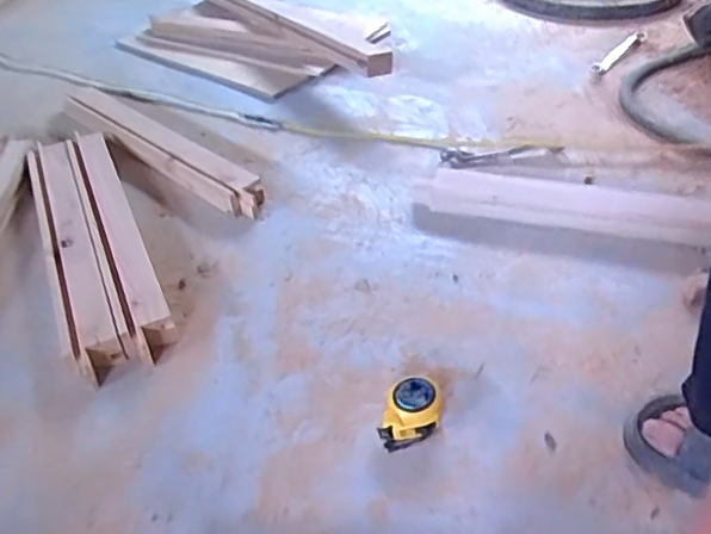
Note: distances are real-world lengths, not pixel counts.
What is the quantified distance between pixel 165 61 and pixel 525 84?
2.321 feet

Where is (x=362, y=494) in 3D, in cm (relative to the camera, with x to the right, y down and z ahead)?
(0.6, 20.7, 60.8)

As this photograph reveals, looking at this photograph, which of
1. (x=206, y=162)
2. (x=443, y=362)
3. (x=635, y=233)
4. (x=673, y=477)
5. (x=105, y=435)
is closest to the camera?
(x=673, y=477)

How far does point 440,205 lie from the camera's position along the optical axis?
92.5 centimetres

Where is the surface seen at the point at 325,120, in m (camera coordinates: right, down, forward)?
(-0.052, -0.249, 1.139)

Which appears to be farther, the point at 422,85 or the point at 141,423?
the point at 422,85

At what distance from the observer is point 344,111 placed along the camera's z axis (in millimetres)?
1156

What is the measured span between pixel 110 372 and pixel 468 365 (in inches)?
15.18

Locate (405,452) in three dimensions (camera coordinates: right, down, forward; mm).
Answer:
(47, 178, 639)

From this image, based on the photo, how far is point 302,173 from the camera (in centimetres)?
101.8

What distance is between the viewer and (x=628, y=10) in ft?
4.709

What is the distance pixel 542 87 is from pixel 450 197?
0.461m

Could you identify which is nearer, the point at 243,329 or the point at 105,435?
the point at 105,435

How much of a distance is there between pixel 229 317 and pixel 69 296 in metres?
0.180

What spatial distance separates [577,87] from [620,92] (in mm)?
79

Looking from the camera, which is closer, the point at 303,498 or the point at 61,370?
the point at 303,498

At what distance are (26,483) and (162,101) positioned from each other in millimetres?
768

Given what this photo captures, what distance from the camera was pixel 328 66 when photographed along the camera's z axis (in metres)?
1.244

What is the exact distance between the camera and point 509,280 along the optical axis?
83.2 cm

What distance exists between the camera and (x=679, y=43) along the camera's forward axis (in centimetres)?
131.7

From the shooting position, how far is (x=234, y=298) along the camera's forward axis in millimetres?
815

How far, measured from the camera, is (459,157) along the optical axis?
3.409 feet

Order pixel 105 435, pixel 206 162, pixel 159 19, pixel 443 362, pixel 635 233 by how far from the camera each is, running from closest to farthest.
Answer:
pixel 105 435 → pixel 443 362 → pixel 635 233 → pixel 206 162 → pixel 159 19
